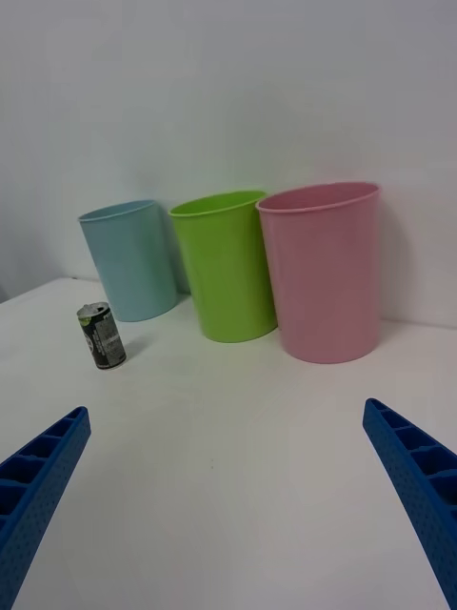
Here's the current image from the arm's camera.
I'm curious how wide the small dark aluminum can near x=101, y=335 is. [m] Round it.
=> Close to 0.05m.
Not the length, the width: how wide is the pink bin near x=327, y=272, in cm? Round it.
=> Around 14cm, I'd say.
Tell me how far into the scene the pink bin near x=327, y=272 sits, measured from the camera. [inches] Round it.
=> That's 17in.
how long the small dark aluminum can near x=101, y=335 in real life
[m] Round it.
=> It comes to about 0.11m.
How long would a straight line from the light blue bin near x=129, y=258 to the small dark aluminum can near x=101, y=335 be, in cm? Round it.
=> roughly 18cm
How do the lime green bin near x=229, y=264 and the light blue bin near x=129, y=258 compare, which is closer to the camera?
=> The lime green bin is in front.
